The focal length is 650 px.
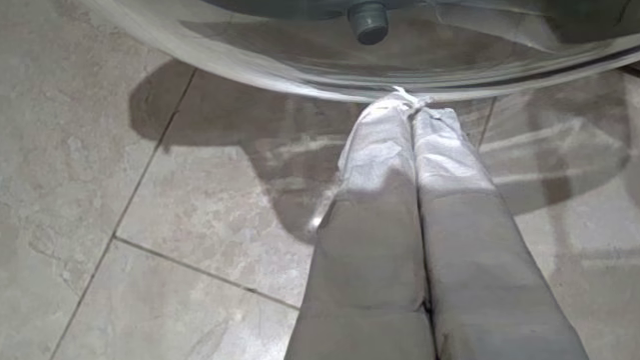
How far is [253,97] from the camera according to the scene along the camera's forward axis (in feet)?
2.45

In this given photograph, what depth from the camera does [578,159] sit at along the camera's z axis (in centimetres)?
70.5

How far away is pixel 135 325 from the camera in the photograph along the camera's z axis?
672 millimetres

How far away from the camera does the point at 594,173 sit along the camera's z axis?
27.56 inches

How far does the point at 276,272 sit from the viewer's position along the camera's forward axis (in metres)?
0.68

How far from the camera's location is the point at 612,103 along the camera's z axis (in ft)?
2.38

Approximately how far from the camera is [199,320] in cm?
67.1

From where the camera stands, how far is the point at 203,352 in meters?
0.66

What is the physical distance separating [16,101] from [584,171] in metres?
0.65

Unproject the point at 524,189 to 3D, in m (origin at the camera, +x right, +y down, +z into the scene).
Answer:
(0.223, 0.010, 0.698)

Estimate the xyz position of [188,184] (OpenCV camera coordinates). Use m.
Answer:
(-0.143, 0.005, 0.715)

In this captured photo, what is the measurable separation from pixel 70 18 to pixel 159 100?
0.520ft

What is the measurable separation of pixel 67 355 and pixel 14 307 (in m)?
0.08

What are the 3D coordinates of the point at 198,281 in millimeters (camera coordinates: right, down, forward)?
(-126, 105, 683)

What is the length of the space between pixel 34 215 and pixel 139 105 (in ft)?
0.53

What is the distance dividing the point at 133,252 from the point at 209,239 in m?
0.08

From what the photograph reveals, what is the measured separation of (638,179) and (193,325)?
19.72 inches

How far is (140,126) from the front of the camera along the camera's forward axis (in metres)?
0.74
